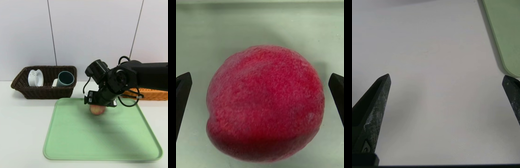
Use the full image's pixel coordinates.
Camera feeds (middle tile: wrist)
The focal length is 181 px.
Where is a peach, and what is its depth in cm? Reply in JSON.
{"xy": [265, 102], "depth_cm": 7.8}
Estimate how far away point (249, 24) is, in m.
0.141
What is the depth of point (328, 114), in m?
0.142
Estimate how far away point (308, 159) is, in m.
0.153
